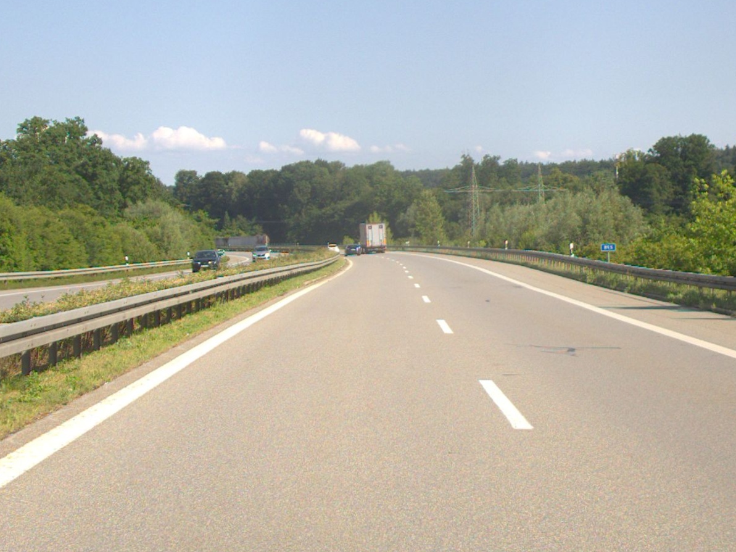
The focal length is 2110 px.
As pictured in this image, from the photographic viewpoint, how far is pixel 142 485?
43.2 feet

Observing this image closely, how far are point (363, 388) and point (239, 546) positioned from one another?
11057 mm

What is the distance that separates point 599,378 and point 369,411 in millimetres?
5315

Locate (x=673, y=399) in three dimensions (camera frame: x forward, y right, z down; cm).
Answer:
(2040, 295, 119)

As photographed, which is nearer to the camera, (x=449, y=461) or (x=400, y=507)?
(x=400, y=507)

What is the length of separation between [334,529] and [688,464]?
13.5 feet

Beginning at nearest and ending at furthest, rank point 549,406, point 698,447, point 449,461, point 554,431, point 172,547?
point 172,547 < point 449,461 < point 698,447 < point 554,431 < point 549,406

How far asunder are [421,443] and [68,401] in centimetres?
460

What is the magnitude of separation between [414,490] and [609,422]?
516 centimetres

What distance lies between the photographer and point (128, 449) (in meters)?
15.3

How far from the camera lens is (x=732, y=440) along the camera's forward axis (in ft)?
53.8

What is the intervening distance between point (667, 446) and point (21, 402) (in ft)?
19.7

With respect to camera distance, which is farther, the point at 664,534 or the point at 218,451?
the point at 218,451

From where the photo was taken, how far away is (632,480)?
13581mm

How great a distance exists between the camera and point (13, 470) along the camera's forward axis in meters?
13.9

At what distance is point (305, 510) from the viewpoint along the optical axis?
11.9 m

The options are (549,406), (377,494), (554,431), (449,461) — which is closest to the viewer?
(377,494)

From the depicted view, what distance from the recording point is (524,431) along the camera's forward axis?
55.7 ft

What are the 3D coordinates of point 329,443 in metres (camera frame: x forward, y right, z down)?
(15.89, -0.29, 1.25)

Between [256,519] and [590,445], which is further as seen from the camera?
[590,445]

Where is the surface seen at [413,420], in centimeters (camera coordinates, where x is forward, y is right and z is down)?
(1796, 38, 122)

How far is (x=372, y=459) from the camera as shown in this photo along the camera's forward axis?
48.3 ft

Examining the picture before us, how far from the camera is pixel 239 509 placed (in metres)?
12.0
